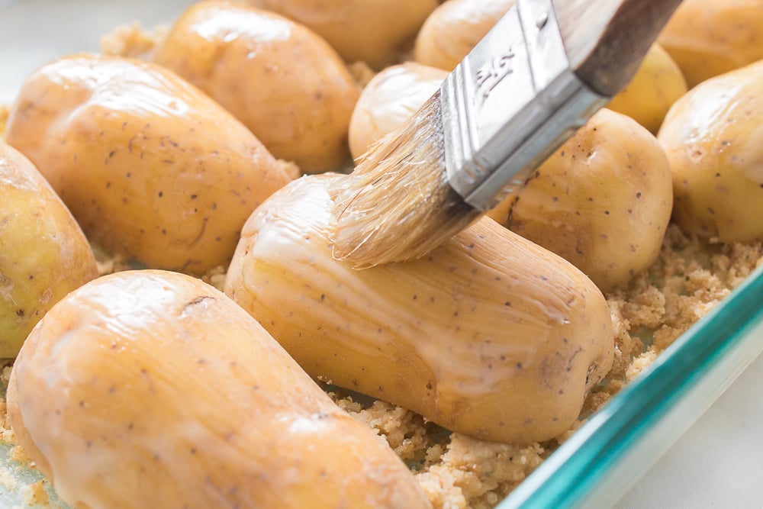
How long would a straight line from the potato located at (x=429, y=320) to the brush bristle located at (x=399, y=196) be? Give it in centimeters. Tell me briefly. Answer: Just about 2.8 cm.
I need the width of the potato located at (x=429, y=320). Give it in centimeters. Tell me briefly. Answer: roughly 4.3 cm
What length does the potato located at (x=429, y=320) have? Give it in centimeters. Tell me briefly. Answer: 8.3 cm or so.
How far is the brush bristle located at (x=399, y=196) from me, looking through this camera? Give it in centimeters. Tell me briefly. Answer: I'd say 24.7 cm.
Camera distance of the potato located at (x=429, y=320)? Give it in centimeters. Tell me briefly. Answer: Close to 25.4 cm.
